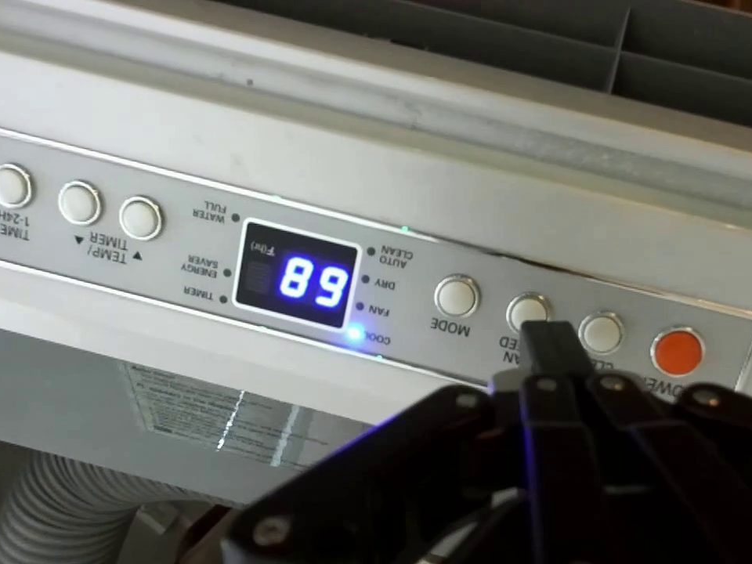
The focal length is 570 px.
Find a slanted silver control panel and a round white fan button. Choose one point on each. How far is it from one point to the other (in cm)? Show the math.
Slanted silver control panel: pixel (420, 333), depth ≈ 20.3 cm
Round white fan button: pixel (526, 308), depth ≈ 19.7 cm
Difference across the image ≈ 3.8 cm
Depth difference = 20.3 - 19.7 = 0.6 cm
Straight-line distance = √(difference across the image² + depth difference²) = √(3.8² + 0.6²) = 3.8 cm
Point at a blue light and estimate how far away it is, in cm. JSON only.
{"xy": [355, 334], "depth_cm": 20.5}
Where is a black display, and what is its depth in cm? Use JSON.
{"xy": [259, 285], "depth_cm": 20.5}
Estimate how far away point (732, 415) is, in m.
0.114
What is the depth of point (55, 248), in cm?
20.8
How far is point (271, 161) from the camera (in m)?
0.196
